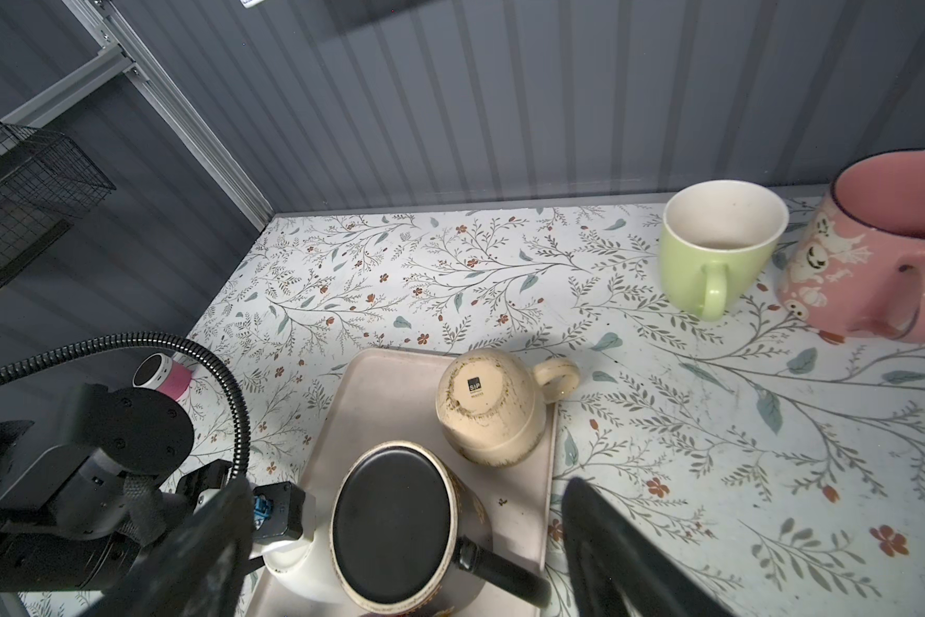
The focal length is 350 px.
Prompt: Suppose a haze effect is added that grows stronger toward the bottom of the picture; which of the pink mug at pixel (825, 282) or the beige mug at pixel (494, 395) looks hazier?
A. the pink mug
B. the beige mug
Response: B

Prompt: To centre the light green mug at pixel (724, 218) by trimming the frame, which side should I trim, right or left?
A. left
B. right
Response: A

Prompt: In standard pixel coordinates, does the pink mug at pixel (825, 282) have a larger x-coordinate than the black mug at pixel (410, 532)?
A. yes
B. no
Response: A

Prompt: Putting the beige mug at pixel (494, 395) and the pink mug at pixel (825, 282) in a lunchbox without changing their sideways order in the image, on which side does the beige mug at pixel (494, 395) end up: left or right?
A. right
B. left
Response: B

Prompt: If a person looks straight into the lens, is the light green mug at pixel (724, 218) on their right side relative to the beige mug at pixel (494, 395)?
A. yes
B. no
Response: B

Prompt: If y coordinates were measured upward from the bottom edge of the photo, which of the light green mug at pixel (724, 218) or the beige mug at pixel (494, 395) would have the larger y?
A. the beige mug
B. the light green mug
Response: B

